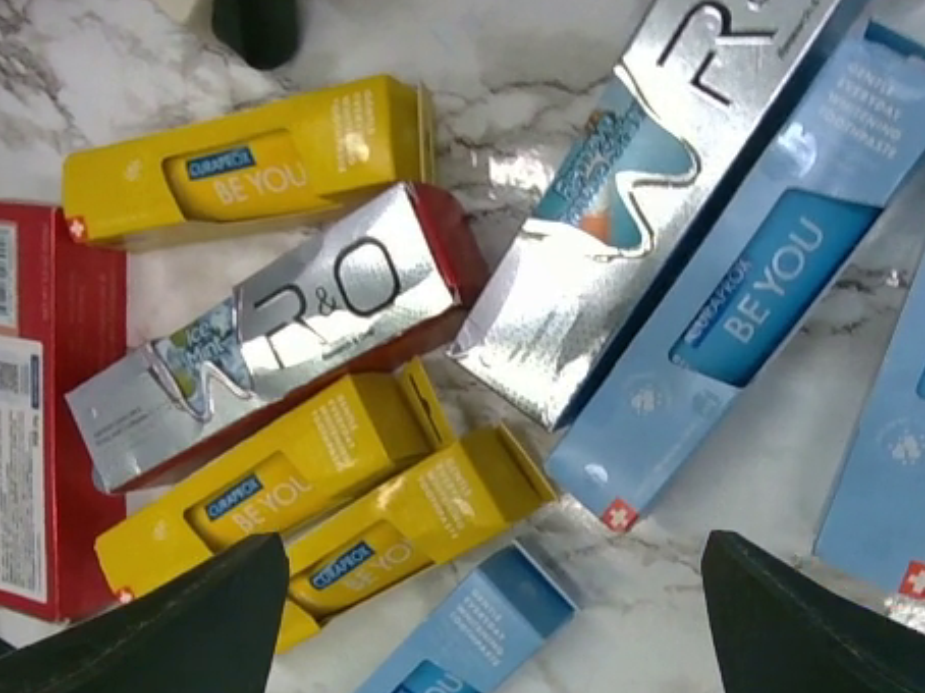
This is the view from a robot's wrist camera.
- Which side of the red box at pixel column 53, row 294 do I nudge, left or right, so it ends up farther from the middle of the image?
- Right.
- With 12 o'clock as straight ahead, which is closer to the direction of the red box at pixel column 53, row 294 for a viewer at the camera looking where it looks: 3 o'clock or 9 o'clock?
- 9 o'clock.
